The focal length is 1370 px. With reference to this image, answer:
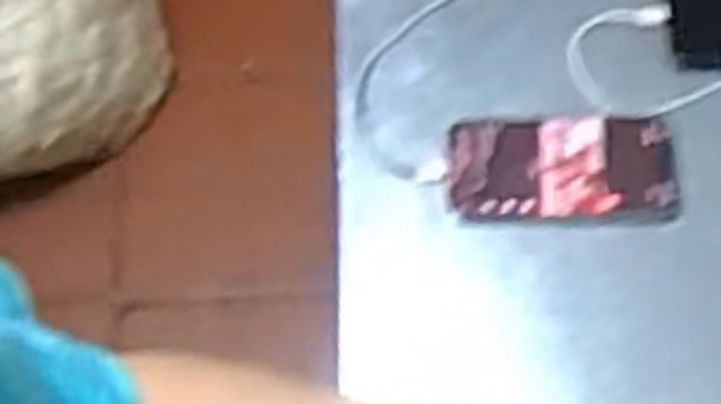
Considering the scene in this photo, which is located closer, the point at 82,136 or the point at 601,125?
the point at 601,125

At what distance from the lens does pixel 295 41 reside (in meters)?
1.766

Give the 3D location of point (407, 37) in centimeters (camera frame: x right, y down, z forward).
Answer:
(3.2, -10.9, 91.2)

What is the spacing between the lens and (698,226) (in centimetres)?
84.9

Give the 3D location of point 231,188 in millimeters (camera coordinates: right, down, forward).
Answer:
(-159, -17, 1717)

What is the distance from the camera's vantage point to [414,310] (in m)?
0.848

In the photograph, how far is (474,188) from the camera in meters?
0.856

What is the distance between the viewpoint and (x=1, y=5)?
155.5 cm

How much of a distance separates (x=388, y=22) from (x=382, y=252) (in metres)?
0.165

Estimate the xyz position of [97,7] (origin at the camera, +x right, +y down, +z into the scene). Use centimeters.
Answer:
(-29.6, -22.1, 158.8)

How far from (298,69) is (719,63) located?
93.0 centimetres

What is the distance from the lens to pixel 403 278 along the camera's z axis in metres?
0.853

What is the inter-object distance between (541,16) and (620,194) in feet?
0.462

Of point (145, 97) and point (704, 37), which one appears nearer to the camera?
point (704, 37)

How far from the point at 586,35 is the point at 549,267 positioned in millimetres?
160

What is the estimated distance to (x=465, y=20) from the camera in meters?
0.913

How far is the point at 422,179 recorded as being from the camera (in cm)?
86.9

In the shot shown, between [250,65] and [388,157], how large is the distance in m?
0.908

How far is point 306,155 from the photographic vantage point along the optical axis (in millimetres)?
1730

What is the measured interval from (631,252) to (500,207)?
88 mm
